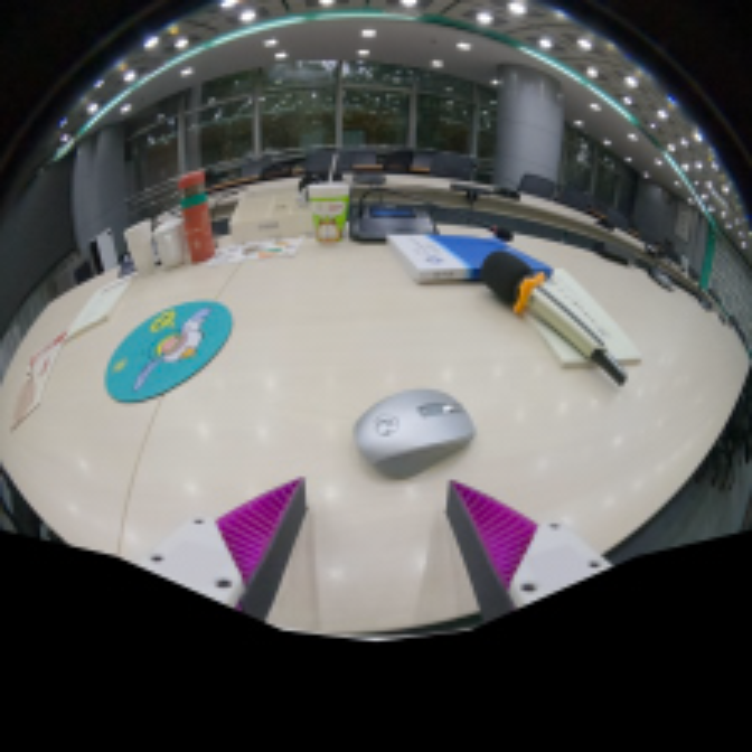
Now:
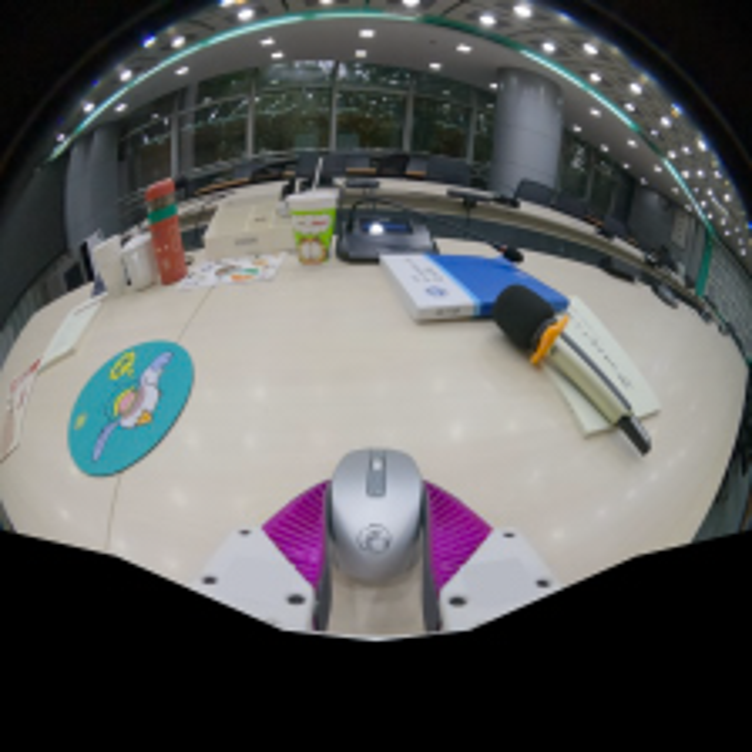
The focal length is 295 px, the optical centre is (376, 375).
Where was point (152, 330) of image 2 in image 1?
[189, 295]
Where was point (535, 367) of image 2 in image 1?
[518, 316]
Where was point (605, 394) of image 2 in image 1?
[579, 333]
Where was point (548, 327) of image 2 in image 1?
[526, 280]
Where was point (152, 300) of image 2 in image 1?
[184, 275]
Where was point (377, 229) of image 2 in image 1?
[385, 215]
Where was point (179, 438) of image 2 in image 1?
[222, 363]
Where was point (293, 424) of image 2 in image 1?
[319, 348]
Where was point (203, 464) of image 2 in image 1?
[243, 379]
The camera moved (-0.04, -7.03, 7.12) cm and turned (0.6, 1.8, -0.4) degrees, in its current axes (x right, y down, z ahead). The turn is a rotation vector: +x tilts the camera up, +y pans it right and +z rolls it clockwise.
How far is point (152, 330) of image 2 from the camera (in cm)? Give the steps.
Same point in image 1: (189, 295)
Lens distortion: too large to triangulate
Estimated depth ≈ 35.1 cm
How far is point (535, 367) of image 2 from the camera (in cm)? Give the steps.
Same point in image 1: (518, 316)
Lens distortion: too large to triangulate
Estimated depth ≈ 33.0 cm
